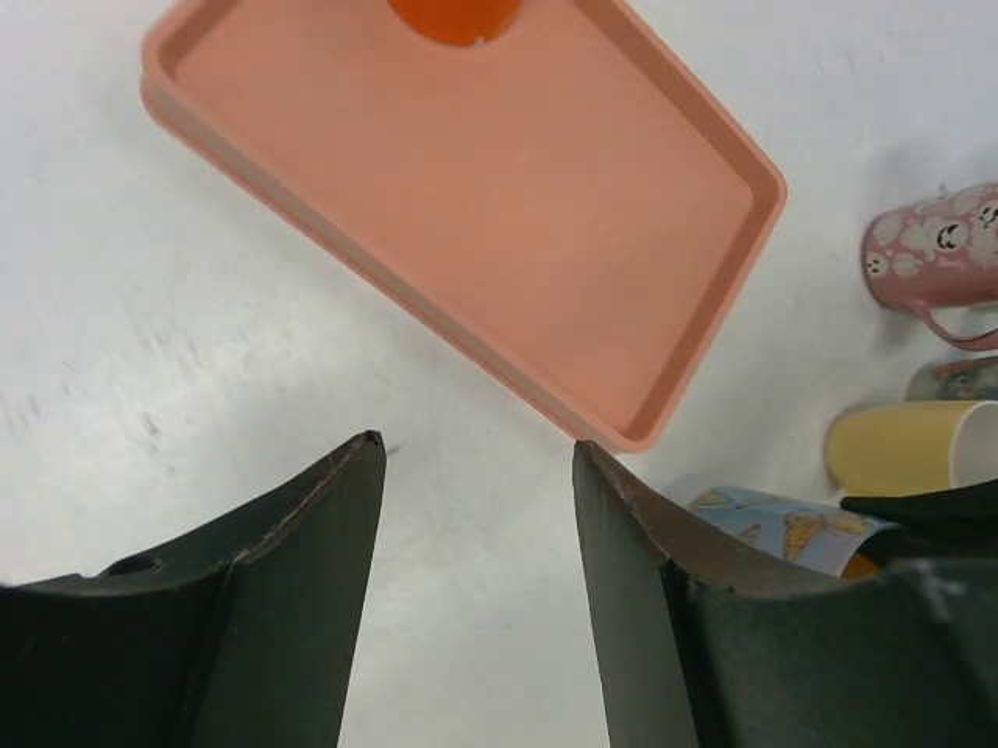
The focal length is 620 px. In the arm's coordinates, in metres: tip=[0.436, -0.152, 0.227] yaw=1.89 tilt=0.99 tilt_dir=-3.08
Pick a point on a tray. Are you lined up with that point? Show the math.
Tray: pixel (541, 187)
Spot straight below the gripper: (352, 428)
Offset right in the image ≈ 0.109 m
Offset up in the image ≈ 0.148 m
Image right, in the arm's axes = (cos(yaw), sin(yaw)) = (cos(1.89), sin(1.89)) = (-0.314, 0.949)
Image up, in the arm's axes = (-sin(yaw), cos(yaw)) = (-0.949, -0.314)
Move = offset right × image right + offset up × image up = 0.109 × (-0.314, 0.949) + 0.148 × (-0.949, -0.314) = (-0.175, 0.057) m
New position = tip + move = (0.436, -0.152) + (-0.175, 0.057) = (0.261, -0.095) m
Distance to move = √((-0.175)² + 0.057²) = 0.184 m
Lined up (within 0.02 m)? 0.184 ≥ 0.02, so no
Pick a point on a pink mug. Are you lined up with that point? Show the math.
Pink mug: pixel (930, 250)
Spot straight below the gripper: (352, 428)
Offset right in the image ≈ 0.393 m
Offset up in the image ≈ 0.129 m
Image right, in the arm's axes = (cos(yaw), sin(yaw)) = (cos(1.89), sin(1.89)) = (-0.314, 0.949)
Image up, in the arm's axes = (-sin(yaw), cos(yaw)) = (-0.949, -0.314)
Move = offset right × image right + offset up × image up = 0.393 × (-0.314, 0.949) + 0.129 × (-0.949, -0.314) = (-0.246, 0.332) m
New position = tip + move = (0.436, -0.152) + (-0.246, 0.332) = (0.190, 0.180) m
Distance to move = √((-0.246)² + 0.332²) = 0.413 m
Lined up (within 0.02 m)? 0.413 ≥ 0.02, so no
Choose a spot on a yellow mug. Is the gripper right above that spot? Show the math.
Yellow mug: pixel (906, 448)
Spot straight below the gripper: (352, 428)
Offset right in the image ≈ 0.347 m
Offset up in the image ≈ -0.010 m
Image right, in the arm's axes = (cos(yaw), sin(yaw)) = (cos(1.89), sin(1.89)) = (-0.314, 0.949)
Image up, in the arm's axes = (-sin(yaw), cos(yaw)) = (-0.949, -0.314)
Move = offset right × image right + offset up × image up = 0.347 × (-0.314, 0.949) + (-0.010) × (-0.949, -0.314) = (-0.099, 0.332) m
New position = tip + move = (0.436, -0.152) + (-0.099, 0.332) = (0.337, 0.180) m
Distance to move = √((-0.099)² + 0.332²) = 0.346 m
Lined up (within 0.02 m)? 0.346 ≥ 0.02, so no
